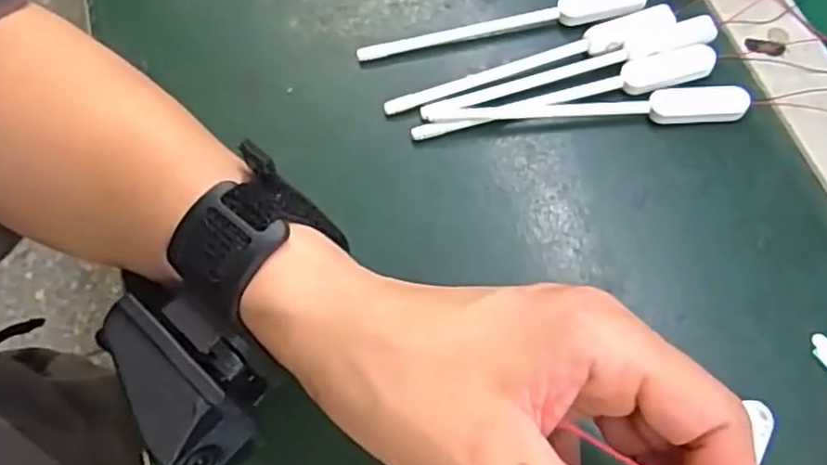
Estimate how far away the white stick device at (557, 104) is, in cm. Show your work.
Edges: (421, 140), (721, 113)
True size ~ 14.1 cm
Size in the image = sqrt((721 - 421)**2 + (140 - 113)**2) = 301 px
Focal length ~ 690 px
Depth = focal length * true size / size in the image = 690 * 14.1 / 301 = 32.3 cm
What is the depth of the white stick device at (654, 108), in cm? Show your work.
Edges: (425, 116), (746, 114)
True size ~ 14.9 cm
Size in the image = sqrt((746 - 425)**2 + (116 - 114)**2) = 321 px
Depth = focal length * true size / size in the image = 690 * 14.9 / 321 = 32.0 cm
